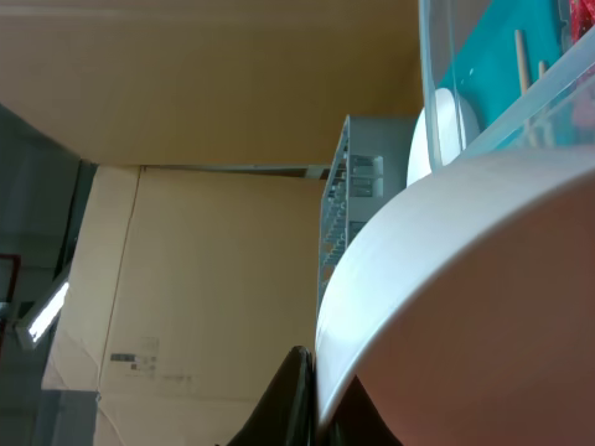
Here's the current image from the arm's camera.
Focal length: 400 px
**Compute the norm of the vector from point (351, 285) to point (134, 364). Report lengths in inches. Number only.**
47

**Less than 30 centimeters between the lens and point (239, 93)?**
no

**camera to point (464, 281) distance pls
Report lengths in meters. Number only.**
0.12

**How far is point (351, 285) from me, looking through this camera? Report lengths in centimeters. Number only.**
9

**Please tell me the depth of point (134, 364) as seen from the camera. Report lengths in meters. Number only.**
1.12

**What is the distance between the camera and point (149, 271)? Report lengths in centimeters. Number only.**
118

